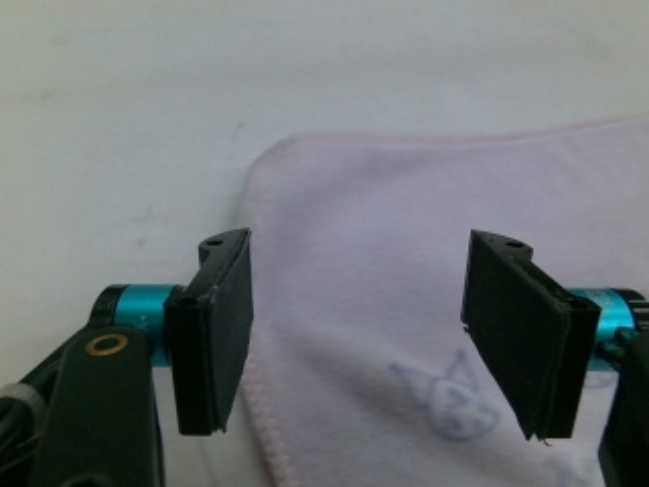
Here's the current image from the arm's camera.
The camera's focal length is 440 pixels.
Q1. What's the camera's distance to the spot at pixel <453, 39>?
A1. It's about 240 millimetres away.

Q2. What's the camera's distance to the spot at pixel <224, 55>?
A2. It's about 192 millimetres away.

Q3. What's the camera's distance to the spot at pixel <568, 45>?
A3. It's about 266 millimetres away.

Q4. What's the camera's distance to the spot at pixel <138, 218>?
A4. It's about 137 millimetres away.

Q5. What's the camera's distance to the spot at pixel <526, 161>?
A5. It's about 194 millimetres away.

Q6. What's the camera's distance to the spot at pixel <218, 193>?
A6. It's about 149 millimetres away.

